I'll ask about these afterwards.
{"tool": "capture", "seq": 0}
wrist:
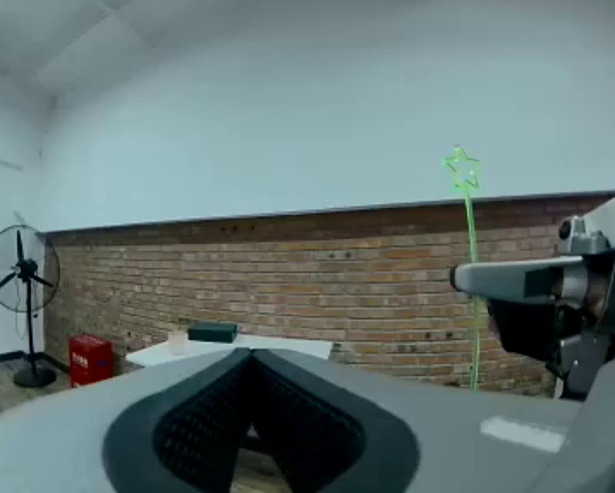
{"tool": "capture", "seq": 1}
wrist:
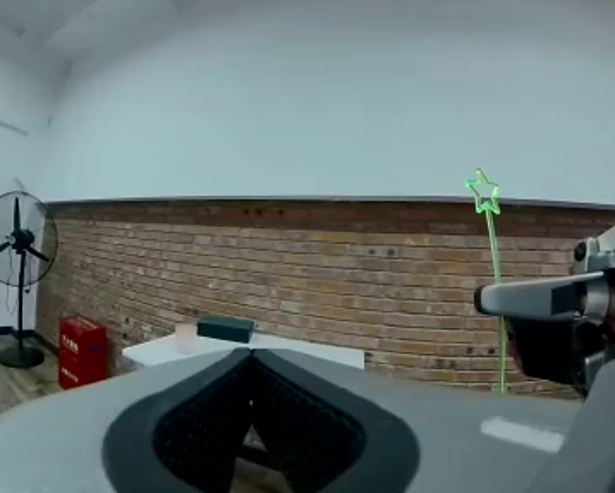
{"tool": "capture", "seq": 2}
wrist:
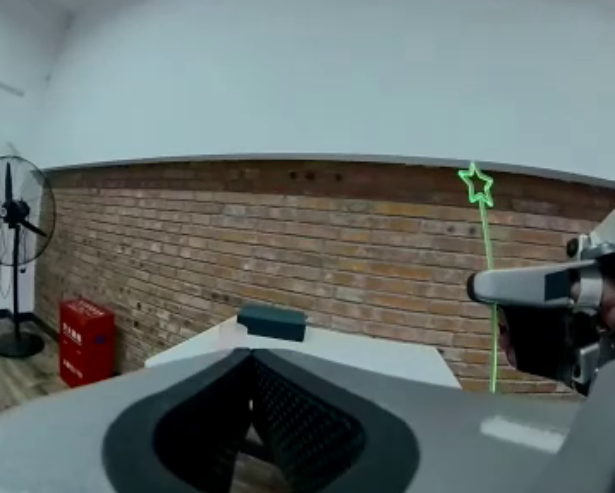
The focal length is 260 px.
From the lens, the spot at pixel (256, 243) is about 1.12 meters away.
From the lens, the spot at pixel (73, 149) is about 1.23 meters away.
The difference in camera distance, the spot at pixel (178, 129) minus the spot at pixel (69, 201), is -0.37 meters.
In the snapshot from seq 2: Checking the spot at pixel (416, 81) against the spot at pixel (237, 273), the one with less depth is the spot at pixel (416, 81).
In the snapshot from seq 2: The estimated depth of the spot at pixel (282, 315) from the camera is 0.95 meters.
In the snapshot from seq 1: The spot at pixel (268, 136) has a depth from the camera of 1.20 meters.
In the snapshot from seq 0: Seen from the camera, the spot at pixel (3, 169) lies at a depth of 1.43 meters.
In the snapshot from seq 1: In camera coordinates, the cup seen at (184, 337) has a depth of 0.84 meters.
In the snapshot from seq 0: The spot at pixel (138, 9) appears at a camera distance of 1.26 meters.
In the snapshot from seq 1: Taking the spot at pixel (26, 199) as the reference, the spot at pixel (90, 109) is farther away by 0.22 meters.
